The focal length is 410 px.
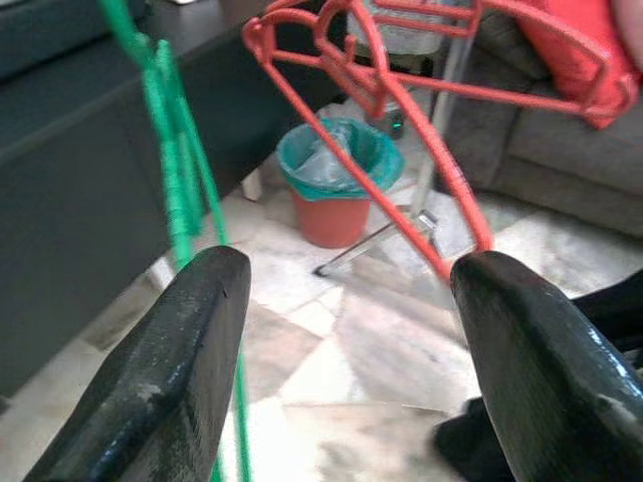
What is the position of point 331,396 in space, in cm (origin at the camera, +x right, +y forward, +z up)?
(1.2, 83.5, -32.0)

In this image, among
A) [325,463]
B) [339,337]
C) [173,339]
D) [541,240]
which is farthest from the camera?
[541,240]

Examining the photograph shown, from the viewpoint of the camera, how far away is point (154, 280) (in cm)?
96.5

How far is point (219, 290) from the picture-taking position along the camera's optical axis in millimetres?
75

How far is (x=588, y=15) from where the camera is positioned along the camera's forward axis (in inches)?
29.39

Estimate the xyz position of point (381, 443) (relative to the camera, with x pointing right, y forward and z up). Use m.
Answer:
(0.108, 0.777, -0.389)

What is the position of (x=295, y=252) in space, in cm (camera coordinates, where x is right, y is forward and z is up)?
(-7.8, 108.4, -3.1)

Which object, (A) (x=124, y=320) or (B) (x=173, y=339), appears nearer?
(B) (x=173, y=339)

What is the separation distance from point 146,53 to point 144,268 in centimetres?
70.2

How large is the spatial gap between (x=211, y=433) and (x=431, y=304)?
3.140 ft

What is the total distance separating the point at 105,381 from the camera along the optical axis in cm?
5.7

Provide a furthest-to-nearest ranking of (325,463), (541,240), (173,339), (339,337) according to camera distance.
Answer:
(541,240) > (339,337) > (325,463) > (173,339)

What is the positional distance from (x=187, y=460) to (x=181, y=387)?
13 millimetres

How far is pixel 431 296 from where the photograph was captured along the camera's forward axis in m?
0.99

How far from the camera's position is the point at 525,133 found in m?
0.95

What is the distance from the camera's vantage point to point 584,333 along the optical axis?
0.209ft

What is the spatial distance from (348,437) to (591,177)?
79.9 cm

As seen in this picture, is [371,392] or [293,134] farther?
[293,134]

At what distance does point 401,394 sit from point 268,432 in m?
0.28

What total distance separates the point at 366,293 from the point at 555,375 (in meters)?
0.95

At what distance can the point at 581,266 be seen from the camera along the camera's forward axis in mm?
1059

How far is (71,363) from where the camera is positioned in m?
0.88
